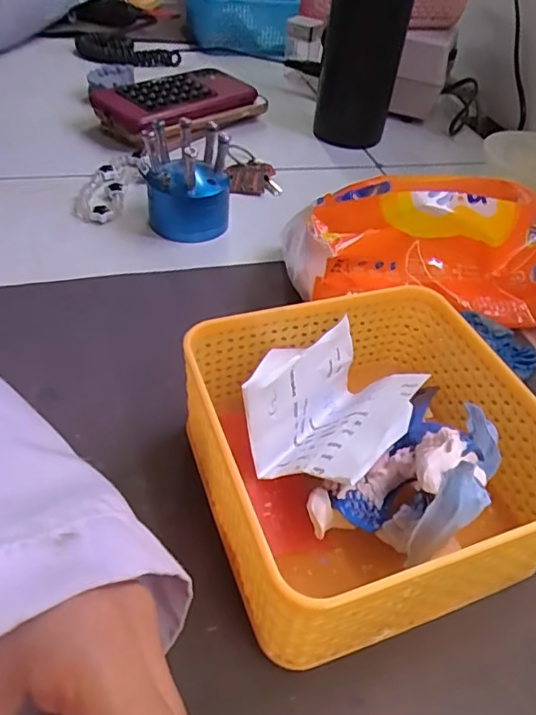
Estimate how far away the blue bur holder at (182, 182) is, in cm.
39.8
